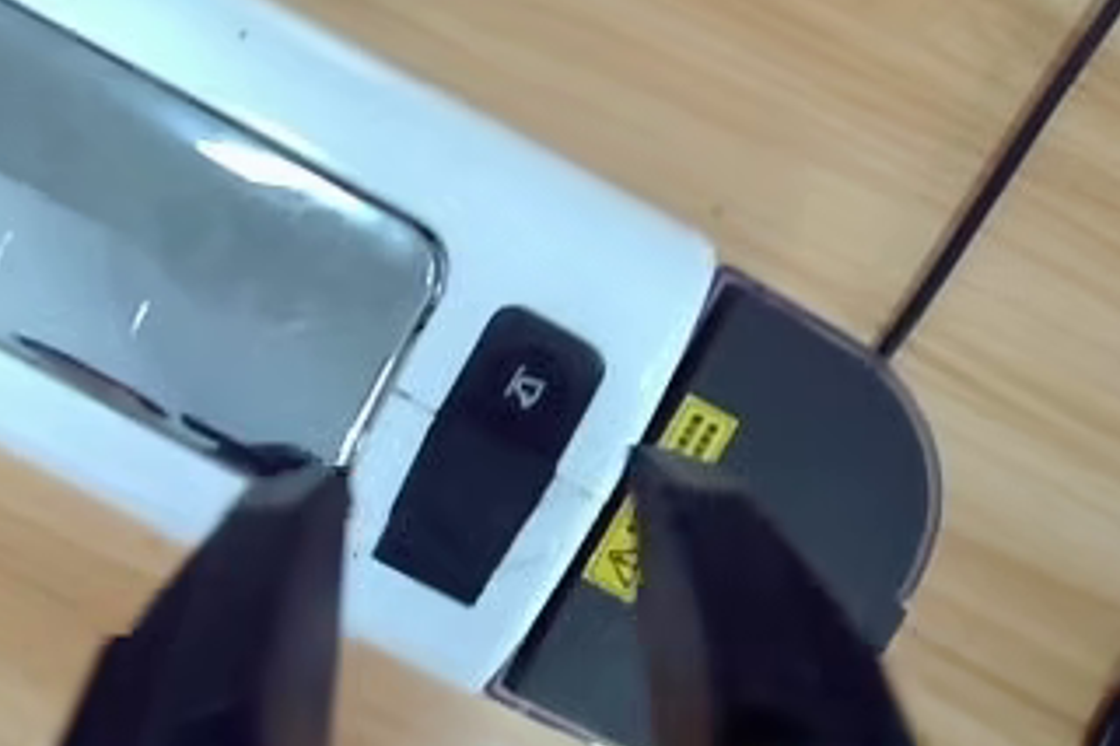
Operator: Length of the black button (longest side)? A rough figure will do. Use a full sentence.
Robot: Judging from the image, the black button is about 5 cm long.
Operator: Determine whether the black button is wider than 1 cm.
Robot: Yes
